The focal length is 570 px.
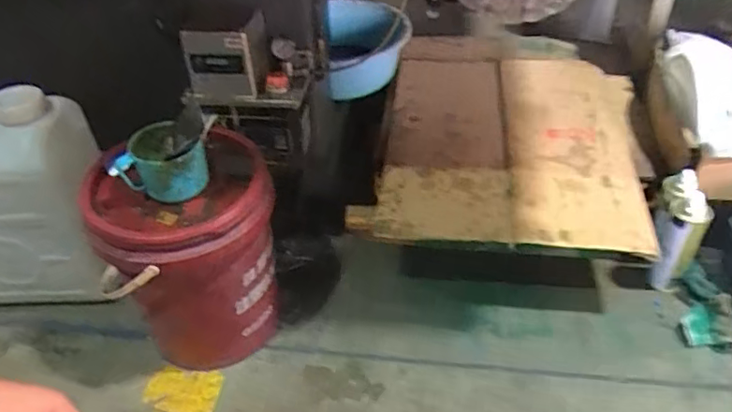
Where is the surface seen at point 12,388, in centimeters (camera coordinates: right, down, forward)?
(-25.4, 13.1, 41.2)

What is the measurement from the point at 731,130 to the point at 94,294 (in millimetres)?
1290

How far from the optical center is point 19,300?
3.698 feet

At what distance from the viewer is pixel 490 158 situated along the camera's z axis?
118.6 centimetres

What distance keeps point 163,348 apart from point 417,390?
483 mm

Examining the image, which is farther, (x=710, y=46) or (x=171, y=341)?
(x=710, y=46)

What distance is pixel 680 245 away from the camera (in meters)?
1.081

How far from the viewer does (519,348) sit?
1.080m

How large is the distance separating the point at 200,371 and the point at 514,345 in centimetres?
58.9

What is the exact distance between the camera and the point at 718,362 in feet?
3.432

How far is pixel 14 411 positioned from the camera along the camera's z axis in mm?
401

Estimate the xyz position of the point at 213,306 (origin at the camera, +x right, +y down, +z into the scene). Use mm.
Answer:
(-257, 170, 971)

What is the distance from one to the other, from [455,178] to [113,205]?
2.040ft

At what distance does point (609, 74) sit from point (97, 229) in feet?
4.062

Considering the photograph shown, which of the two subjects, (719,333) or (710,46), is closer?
(719,333)

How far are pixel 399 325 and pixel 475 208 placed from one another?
274 mm

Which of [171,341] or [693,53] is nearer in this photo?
[171,341]

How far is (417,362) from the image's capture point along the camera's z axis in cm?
105.2

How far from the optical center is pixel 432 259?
122.7 centimetres

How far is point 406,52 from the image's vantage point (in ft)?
4.914

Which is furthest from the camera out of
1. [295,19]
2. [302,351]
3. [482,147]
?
[482,147]

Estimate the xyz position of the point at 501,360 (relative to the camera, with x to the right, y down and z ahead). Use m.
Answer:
(0.249, 0.285, 1.058)

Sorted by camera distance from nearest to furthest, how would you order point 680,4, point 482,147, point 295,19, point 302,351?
point 295,19 → point 302,351 → point 482,147 → point 680,4
